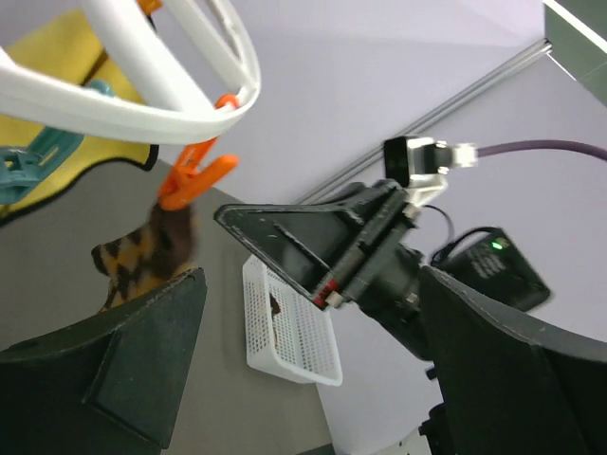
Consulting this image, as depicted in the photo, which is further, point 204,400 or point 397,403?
point 397,403

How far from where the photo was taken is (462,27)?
0.883m

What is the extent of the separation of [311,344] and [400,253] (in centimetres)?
74.0

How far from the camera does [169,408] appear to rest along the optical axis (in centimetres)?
11.1

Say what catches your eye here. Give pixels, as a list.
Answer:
- clip (195,176)

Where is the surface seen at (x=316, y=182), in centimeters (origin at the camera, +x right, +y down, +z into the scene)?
(2.5, -14.4, 117.6)

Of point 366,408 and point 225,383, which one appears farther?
point 366,408

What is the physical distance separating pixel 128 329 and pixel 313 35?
834 millimetres

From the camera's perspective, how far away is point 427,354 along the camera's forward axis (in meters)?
0.291

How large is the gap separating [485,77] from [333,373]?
2.928ft

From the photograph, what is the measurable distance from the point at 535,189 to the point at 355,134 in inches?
18.99

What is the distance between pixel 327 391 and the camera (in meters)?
0.948

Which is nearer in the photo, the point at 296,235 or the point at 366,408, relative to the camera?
the point at 296,235

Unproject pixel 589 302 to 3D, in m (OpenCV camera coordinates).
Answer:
(0.587, 0.156, 0.764)

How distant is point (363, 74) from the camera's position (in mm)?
908

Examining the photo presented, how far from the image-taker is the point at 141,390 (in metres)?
0.093

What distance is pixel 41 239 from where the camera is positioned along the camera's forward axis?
0.560 meters

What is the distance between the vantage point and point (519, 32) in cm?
94.6
